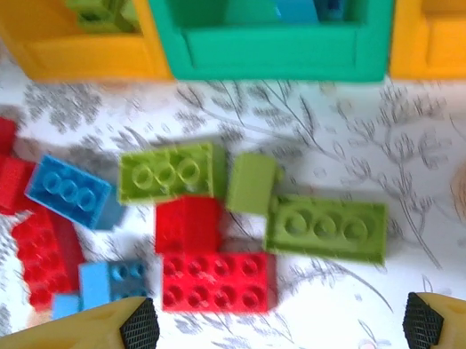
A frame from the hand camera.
* **the blue brick located at (76, 194) sideways correction:** 5 inches to the left
* **fingertips to the red lego located at (217, 281) along approach axis:** 3 inches
* **fingertips to the green lego located at (308, 226):** 4 inches
* **approach-axis distance from the jaw tips to the blue brick located at (76, 194):** 5 inches
